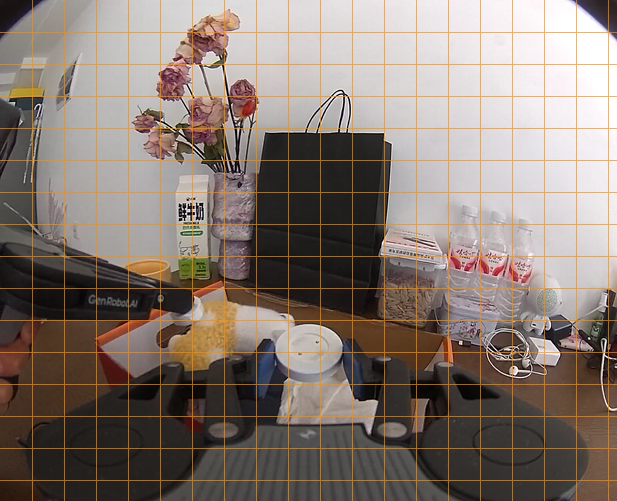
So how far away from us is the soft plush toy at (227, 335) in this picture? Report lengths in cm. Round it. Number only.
28
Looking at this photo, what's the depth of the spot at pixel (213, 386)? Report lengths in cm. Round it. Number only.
7
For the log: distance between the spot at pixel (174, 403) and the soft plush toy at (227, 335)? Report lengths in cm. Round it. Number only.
21
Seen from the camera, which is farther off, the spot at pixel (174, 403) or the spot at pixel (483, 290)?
spot at pixel (483, 290)
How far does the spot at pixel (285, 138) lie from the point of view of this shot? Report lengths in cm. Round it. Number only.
51
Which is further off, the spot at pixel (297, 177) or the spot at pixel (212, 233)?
spot at pixel (212, 233)
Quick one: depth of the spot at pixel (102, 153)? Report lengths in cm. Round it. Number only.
95
